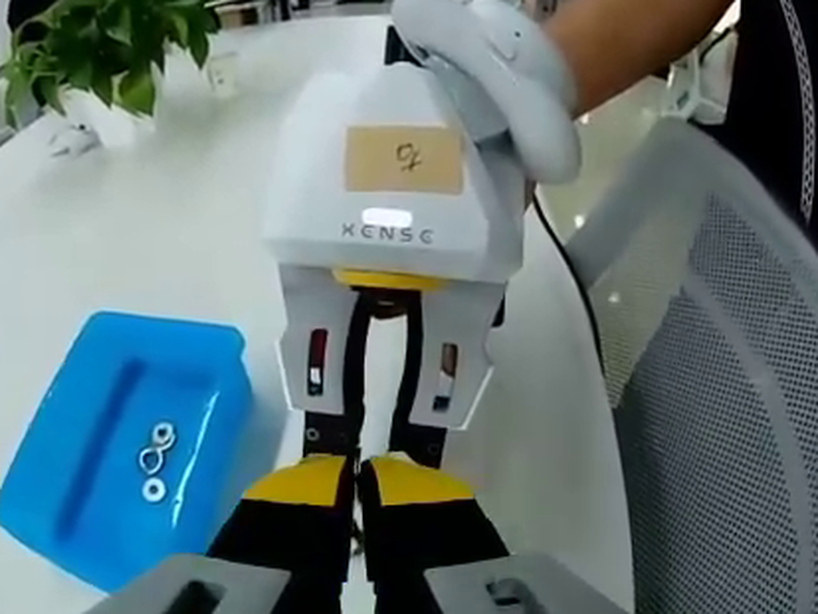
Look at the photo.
From the image, estimate how long the tan sticker at x=389, y=157 really is. In millimetres, please.
=> 26 mm
Which is farther from the spot the photo was taken from, the potted plant at x=94, y=60 or the tan sticker at x=389, y=157?
=> The potted plant
Estimate depth: the blue container at x=133, y=375. In millimetres, please.
=> 272 mm
